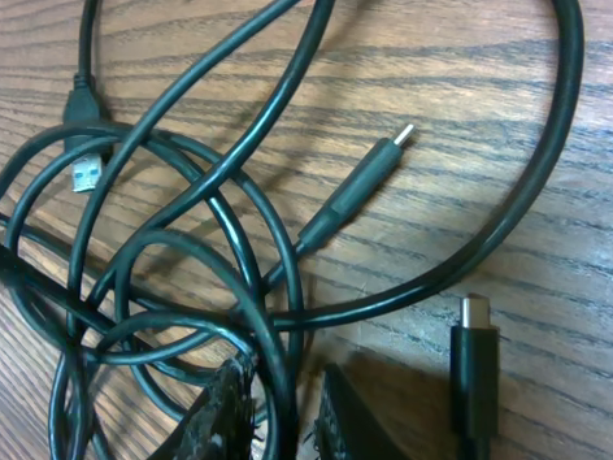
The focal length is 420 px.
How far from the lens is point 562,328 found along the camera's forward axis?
3.69 inches

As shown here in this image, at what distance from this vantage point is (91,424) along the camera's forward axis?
0.135 m

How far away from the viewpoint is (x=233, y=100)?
0.140 metres

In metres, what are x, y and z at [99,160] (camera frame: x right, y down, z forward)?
(-0.078, -0.026, 0.156)

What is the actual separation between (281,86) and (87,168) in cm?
9.4

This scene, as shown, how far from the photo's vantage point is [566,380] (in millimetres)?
92

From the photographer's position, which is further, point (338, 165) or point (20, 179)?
point (20, 179)

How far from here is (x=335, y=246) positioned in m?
0.118

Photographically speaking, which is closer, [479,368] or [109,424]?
[479,368]

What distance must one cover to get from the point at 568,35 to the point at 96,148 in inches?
5.72

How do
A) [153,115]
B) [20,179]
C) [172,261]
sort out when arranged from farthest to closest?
[20,179]
[172,261]
[153,115]

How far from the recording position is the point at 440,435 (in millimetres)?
100

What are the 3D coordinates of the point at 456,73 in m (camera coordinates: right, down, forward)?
(0.039, -0.041, 0.111)

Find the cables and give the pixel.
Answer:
(269, 321)

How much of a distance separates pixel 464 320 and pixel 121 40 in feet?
0.540

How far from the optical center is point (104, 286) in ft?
0.419

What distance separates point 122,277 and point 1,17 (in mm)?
185

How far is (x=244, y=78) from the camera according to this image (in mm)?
139
